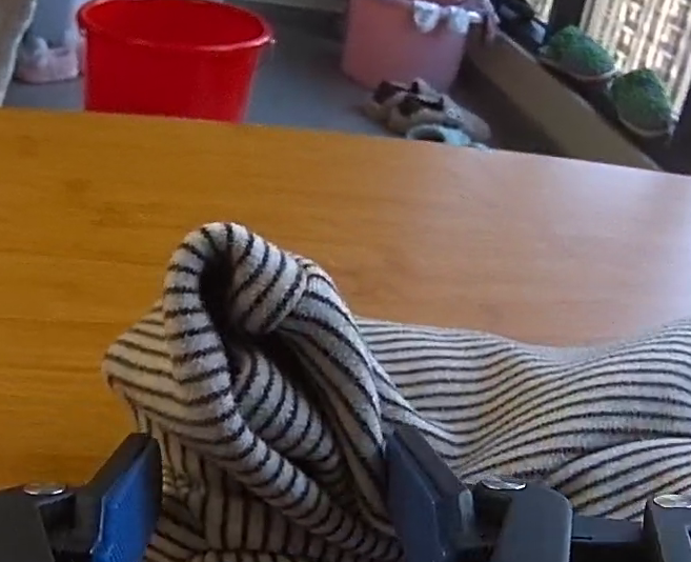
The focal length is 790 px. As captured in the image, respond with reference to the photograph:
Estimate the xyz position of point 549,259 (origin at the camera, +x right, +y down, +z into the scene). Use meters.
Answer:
(0.094, -0.010, 0.355)

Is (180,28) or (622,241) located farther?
(180,28)

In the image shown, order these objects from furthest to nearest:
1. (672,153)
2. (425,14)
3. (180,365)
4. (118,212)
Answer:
1. (425,14)
2. (672,153)
3. (118,212)
4. (180,365)

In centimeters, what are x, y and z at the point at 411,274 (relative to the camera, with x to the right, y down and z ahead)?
(2.7, -0.3, 31.7)

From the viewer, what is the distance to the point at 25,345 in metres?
0.23

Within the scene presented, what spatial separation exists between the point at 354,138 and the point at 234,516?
1.015ft

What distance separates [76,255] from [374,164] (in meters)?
0.17

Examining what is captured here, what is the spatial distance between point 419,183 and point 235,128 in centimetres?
9.9

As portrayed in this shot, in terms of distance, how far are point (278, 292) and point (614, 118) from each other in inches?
67.06

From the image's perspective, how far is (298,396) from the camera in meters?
0.14

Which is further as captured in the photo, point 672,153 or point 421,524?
point 672,153

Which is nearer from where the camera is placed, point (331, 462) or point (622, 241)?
point (331, 462)

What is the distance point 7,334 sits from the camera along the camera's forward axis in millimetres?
234

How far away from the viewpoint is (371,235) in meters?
0.34

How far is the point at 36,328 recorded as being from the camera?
0.787 feet

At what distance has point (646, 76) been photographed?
5.199 feet

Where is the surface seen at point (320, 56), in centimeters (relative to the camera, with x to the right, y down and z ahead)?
(-6.9, -66.7, 228.3)

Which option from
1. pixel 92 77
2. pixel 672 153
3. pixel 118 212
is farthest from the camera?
pixel 672 153

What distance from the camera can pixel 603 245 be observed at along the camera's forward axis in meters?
0.38

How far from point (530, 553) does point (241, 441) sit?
0.198ft

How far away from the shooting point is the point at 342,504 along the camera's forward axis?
0.14 meters

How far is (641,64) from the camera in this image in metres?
1.74

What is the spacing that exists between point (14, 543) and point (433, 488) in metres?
0.06
